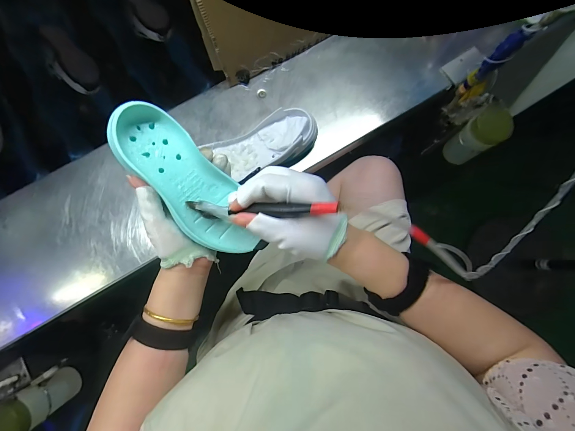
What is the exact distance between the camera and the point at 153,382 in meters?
0.27

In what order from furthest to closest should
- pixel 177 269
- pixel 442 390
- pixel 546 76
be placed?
pixel 546 76
pixel 177 269
pixel 442 390

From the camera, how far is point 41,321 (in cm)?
44.6

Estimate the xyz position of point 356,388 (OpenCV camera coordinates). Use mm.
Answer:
(46, 116, 178)

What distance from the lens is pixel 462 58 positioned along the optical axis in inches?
20.27

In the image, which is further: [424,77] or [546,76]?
[546,76]

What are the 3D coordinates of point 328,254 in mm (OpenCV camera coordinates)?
(39, 37, 250)

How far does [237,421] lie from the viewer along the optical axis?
0.593 ft

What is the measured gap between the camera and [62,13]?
0.59 metres

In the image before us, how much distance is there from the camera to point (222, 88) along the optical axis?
51.3cm

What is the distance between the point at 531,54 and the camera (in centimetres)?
67.0

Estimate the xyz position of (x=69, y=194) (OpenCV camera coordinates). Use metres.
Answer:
(-0.388, -0.038, 0.473)

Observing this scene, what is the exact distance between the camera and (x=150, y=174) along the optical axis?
0.893 feet

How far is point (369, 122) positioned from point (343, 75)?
0.11 m

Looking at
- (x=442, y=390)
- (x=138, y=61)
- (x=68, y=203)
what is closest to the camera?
(x=442, y=390)

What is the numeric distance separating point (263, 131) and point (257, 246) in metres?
0.24

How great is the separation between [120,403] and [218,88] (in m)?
0.50

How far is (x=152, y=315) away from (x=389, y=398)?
0.25 m

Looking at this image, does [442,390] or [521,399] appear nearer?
[442,390]

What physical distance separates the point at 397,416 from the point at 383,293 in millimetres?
116

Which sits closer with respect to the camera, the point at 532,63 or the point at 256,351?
the point at 256,351

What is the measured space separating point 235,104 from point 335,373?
47.2 centimetres

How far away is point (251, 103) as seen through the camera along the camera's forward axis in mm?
507
